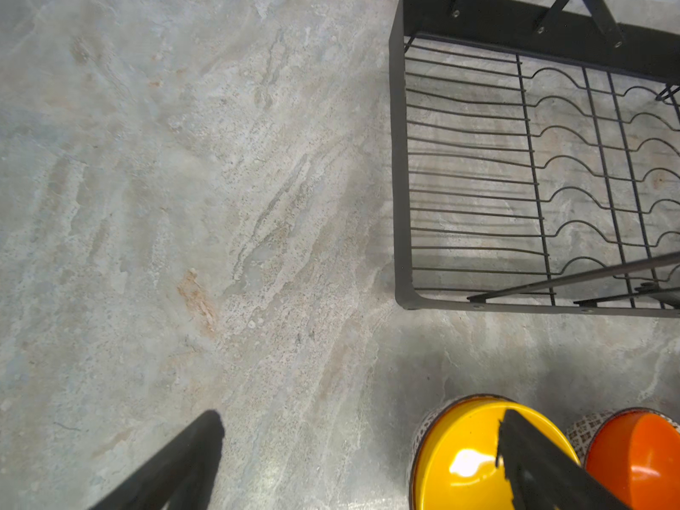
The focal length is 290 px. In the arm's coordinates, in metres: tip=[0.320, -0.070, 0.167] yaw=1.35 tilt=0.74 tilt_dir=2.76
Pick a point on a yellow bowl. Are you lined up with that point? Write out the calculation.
Yellow bowl: pixel (457, 479)
Where the gripper would land if it went straight down: (330, 376)
Error right in the picture ≈ 0.090 m
Error up in the picture ≈ -0.063 m
Picture right, in the arm's axes = (cos(yaw), sin(yaw)) = (cos(1.35), sin(1.35)) = (0.219, 0.976)
Picture up, in the arm's axes = (-sin(yaw), cos(yaw)) = (-0.976, 0.219)
Move = error right × picture right + error up × picture up = 0.090 × (0.219, 0.976) + (-0.063) × (-0.976, 0.219) = (0.081, 0.074) m
Goal = tip + move = (0.320, -0.070) + (0.081, 0.074) = (0.401, 0.004) m
Length of the move = √(0.081² + 0.074²) = 0.110 m
Lined up (within 0.02 m)? 0.110 ≥ 0.02, so no
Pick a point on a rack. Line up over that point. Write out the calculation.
Rack: pixel (584, 137)
Where the gripper would land if it went straight down: (330, 376)
Error right in the picture ≈ 0.300 m
Error up in the picture ≈ 0.252 m
Picture right, in the arm's axes = (cos(yaw), sin(yaw)) = (cos(1.35), sin(1.35)) = (0.219, 0.976)
Picture up, in the arm's axes = (-sin(yaw), cos(yaw)) = (-0.976, 0.219)
Move = error right × picture right + error up × picture up = 0.300 × (0.219, 0.976) + 0.252 × (-0.976, 0.219) = (-0.180, 0.348) m
Goal = tip + move = (0.320, -0.070) + (-0.180, 0.348) = (0.140, 0.278) m
Length of the move = √((-0.180)² + 0.348²) = 0.392 m
Lined up before moving (within 0.02 m)? 0.392 ≥ 0.02, so no
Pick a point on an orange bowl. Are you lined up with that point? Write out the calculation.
Orange bowl: pixel (641, 463)
Where the gripper would land if it went straight down: (330, 376)
Error right in the picture ≈ 0.249 m
Error up in the picture ≈ -0.062 m
Picture right, in the arm's axes = (cos(yaw), sin(yaw)) = (cos(1.35), sin(1.35)) = (0.219, 0.976)
Picture up, in the arm's axes = (-sin(yaw), cos(yaw)) = (-0.976, 0.219)
Move = error right × picture right + error up × picture up = 0.249 × (0.219, 0.976) + (-0.062) × (-0.976, 0.219) = (0.115, 0.229) m
Goal = tip + move = (0.320, -0.070) + (0.115, 0.229) = (0.435, 0.159) m
Length of the move = √(0.115² + 0.229²) = 0.256 m
Lined up (within 0.02 m)? 0.256 ≥ 0.02, so no
